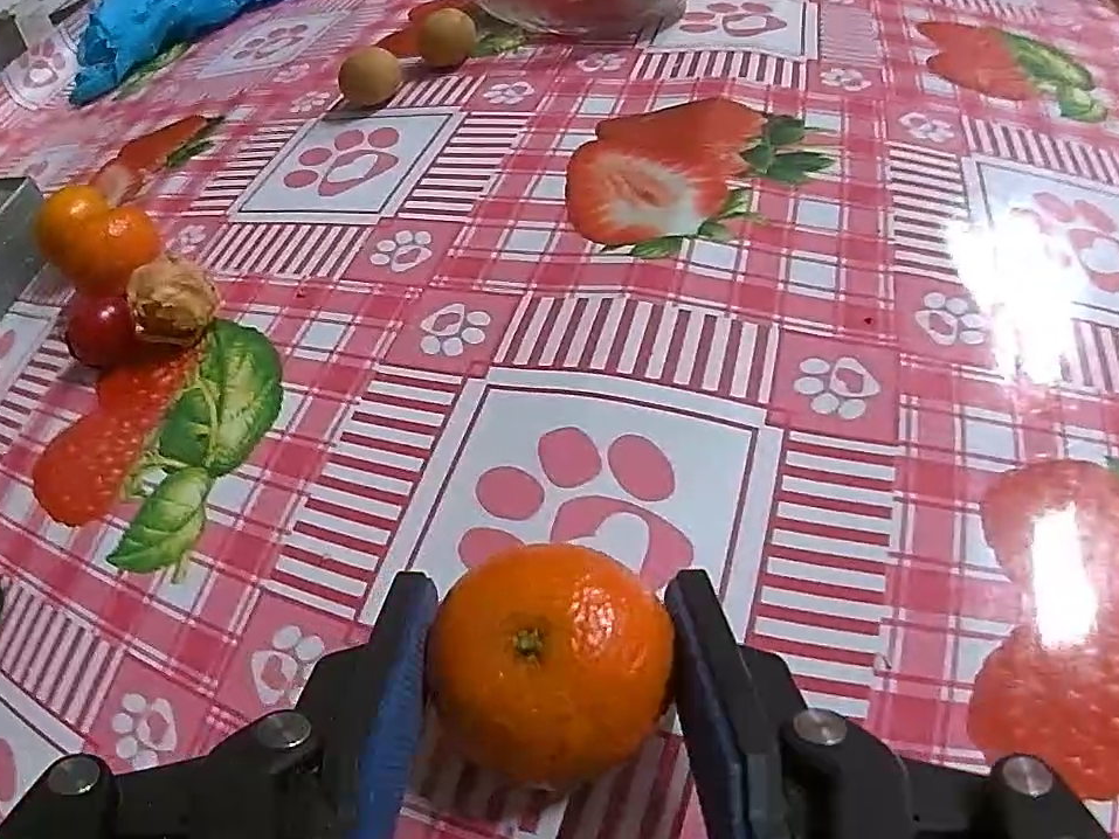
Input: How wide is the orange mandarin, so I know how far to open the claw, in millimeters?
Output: approx. 36 mm
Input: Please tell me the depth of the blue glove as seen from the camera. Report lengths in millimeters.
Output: approx. 380 mm
